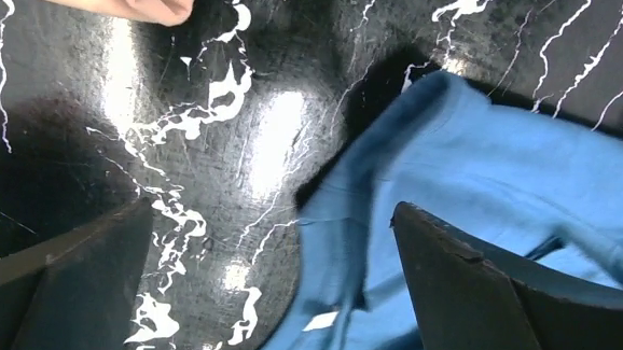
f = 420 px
The blue cloth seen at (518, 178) lies to the gripper's right.
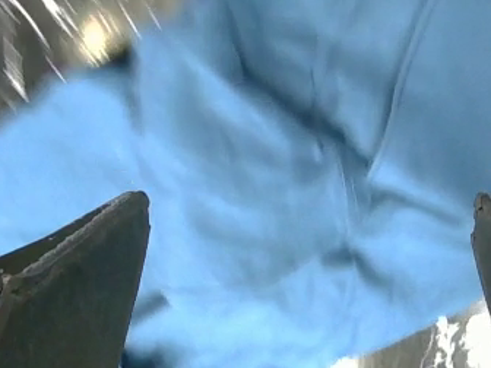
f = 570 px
The blue cloth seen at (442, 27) lies to the gripper's right.
